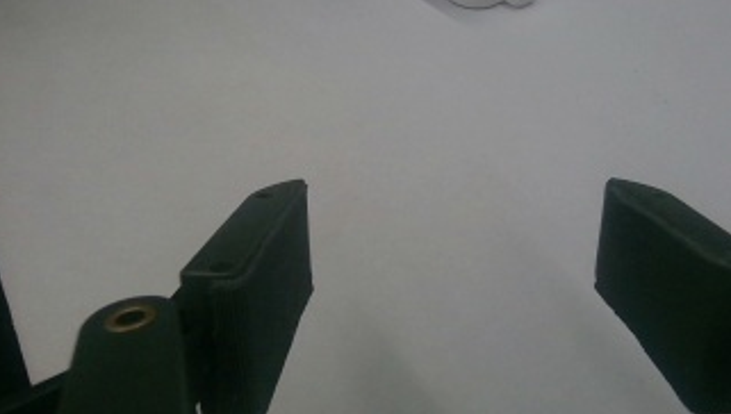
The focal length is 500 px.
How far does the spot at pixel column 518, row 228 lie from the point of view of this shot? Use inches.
Depth: 7.3in.
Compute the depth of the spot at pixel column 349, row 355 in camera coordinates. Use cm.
Depth: 15.7cm.
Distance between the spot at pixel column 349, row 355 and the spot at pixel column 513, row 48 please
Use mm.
Estimated: 186mm.
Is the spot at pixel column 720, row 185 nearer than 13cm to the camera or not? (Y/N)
N.
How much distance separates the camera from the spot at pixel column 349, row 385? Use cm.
Roughly 15.1cm.
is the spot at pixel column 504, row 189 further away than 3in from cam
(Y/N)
Y.
